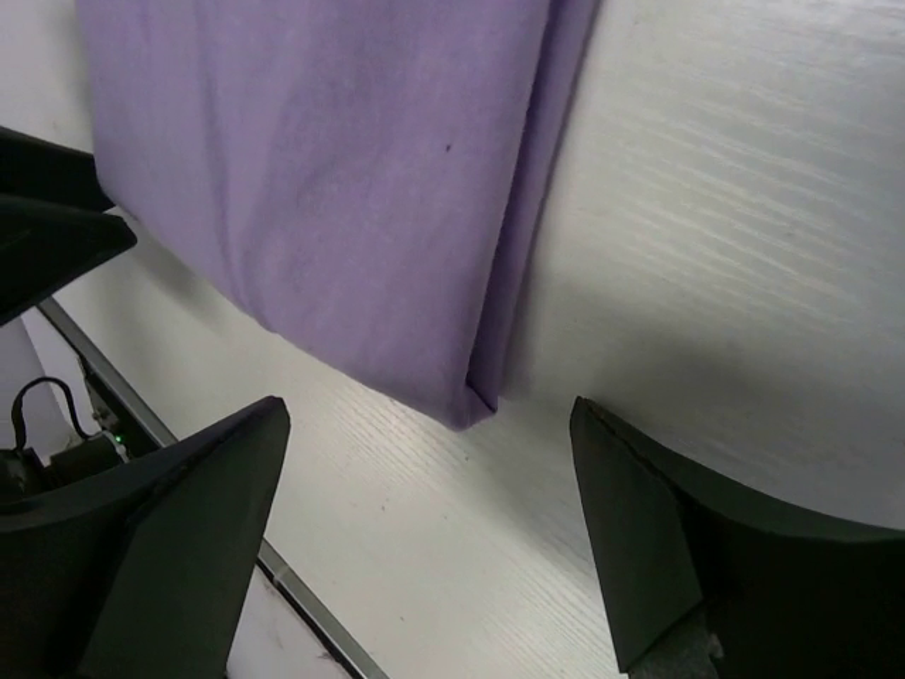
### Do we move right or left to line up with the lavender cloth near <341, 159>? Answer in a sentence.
Horizontally, the lavender cloth near <341, 159> is offset from the gripper to the left.

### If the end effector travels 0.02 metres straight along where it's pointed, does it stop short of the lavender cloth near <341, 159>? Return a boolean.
True

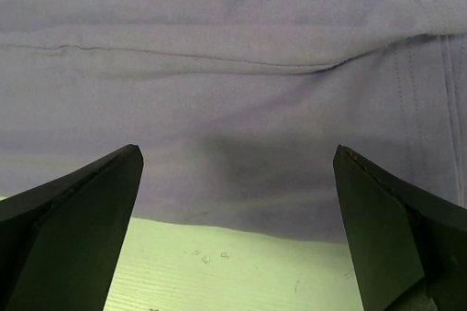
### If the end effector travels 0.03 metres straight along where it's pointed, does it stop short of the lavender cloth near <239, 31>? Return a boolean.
True

